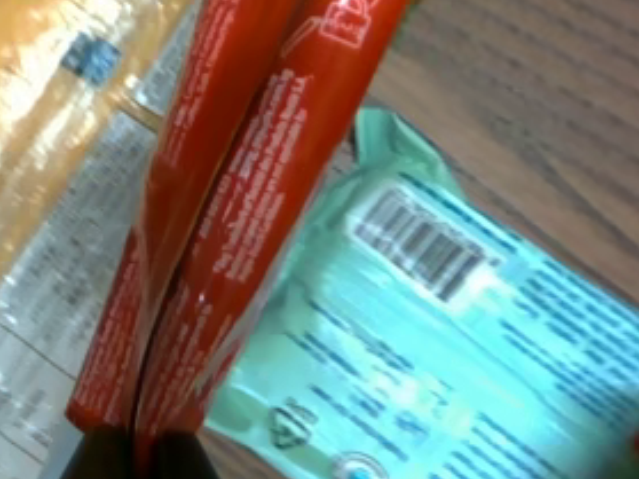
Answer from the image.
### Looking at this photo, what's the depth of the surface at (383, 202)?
16.3 cm

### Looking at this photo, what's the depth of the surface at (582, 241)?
19.0 cm

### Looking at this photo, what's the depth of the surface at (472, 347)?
16.4 cm

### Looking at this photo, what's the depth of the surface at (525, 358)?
16.5 cm

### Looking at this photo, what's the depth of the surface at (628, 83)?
19.4 cm

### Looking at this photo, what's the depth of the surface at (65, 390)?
13.6 cm

